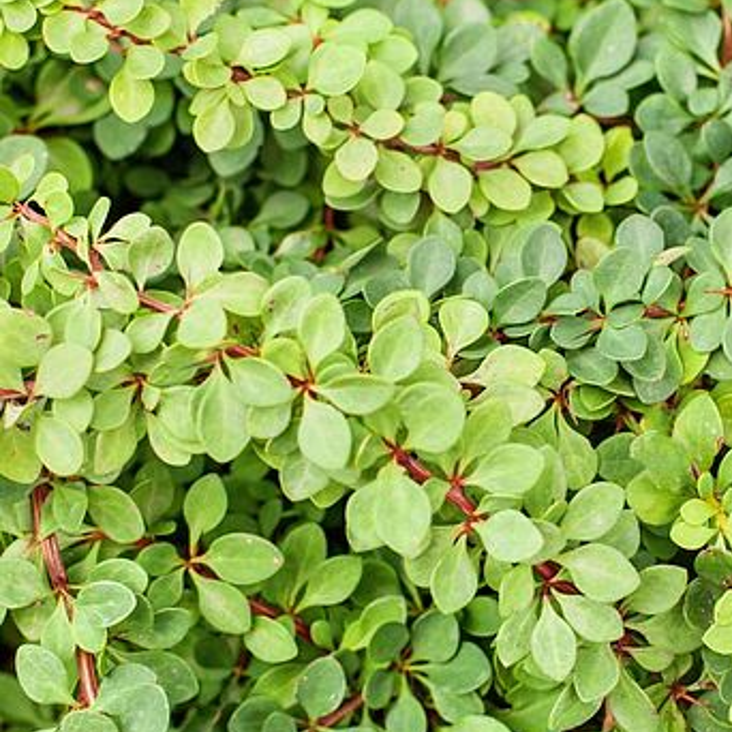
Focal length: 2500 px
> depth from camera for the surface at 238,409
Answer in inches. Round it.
18 in
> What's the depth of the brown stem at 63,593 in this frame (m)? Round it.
0.48 m
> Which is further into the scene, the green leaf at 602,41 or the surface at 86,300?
the green leaf at 602,41
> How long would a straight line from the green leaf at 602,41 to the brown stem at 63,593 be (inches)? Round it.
7 in
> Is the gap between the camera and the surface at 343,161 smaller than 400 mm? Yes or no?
no
